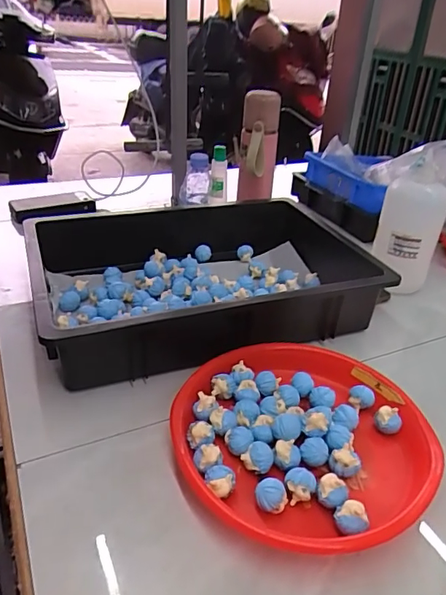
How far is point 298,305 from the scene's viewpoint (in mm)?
568

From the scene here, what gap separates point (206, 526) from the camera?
40.4cm

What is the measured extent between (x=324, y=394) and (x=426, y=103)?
219.8 cm

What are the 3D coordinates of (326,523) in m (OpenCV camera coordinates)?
(0.089, 0.195, 0.408)

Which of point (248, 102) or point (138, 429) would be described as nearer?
point (138, 429)

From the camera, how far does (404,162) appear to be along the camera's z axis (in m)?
0.947

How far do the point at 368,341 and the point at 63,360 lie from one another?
15.82 inches

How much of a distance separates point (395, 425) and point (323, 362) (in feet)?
0.351

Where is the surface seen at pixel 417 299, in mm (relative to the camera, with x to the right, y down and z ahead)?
(307, 3, 747)

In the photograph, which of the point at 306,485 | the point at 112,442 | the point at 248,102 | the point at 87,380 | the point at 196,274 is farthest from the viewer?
the point at 248,102

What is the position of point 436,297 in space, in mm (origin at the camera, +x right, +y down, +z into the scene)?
(339, 1, 753)

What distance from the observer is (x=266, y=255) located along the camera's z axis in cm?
82.1

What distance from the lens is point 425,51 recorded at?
2.196 metres

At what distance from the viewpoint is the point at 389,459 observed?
476mm

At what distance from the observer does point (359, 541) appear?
1.208 feet

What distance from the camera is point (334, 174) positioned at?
0.964 metres

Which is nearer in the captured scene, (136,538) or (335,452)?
(136,538)

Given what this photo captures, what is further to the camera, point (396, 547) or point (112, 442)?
point (112, 442)

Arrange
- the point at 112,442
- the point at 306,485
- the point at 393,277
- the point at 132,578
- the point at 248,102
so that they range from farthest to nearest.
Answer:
the point at 248,102 > the point at 393,277 > the point at 112,442 > the point at 306,485 > the point at 132,578

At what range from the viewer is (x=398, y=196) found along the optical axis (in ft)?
2.287

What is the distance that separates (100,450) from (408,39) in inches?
103.44

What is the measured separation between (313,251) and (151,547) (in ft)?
1.826

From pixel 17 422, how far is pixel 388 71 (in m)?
2.556
